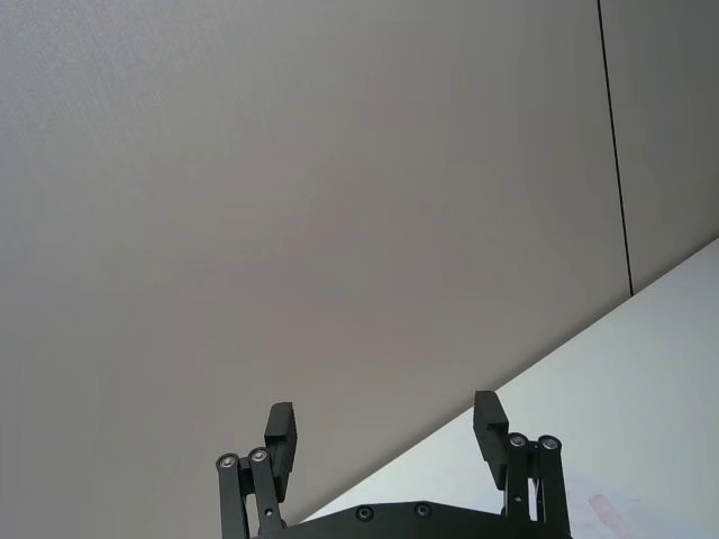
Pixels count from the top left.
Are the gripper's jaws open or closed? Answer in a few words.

Open, spread apart

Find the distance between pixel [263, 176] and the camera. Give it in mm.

317 mm

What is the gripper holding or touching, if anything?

The gripper isn't holding anything.

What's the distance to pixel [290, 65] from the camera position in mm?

312 mm

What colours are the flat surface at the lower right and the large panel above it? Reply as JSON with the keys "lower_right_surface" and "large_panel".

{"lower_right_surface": "white", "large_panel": "grey"}

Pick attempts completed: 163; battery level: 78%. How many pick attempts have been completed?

163 pick attempts have been completed.

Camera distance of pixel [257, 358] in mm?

342 mm

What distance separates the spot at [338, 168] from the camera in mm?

347 mm

